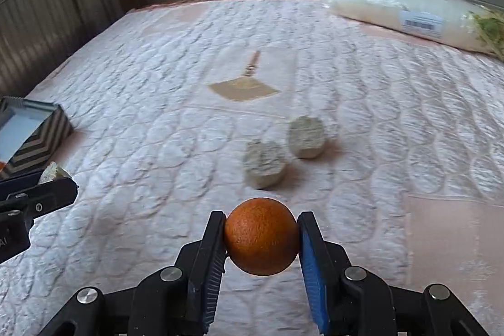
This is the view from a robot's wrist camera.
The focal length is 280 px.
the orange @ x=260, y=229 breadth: 0.03 meters
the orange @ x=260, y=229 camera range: 0.10 meters
